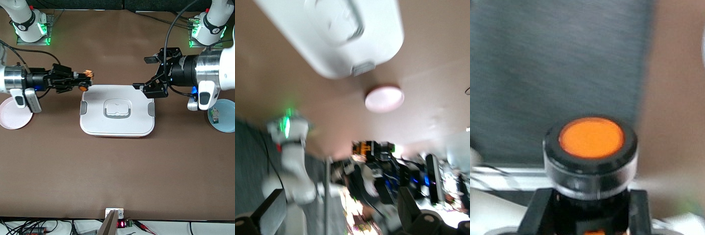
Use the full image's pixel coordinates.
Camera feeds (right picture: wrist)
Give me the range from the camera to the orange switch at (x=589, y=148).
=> 13.7cm
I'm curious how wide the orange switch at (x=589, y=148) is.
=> 2.4cm
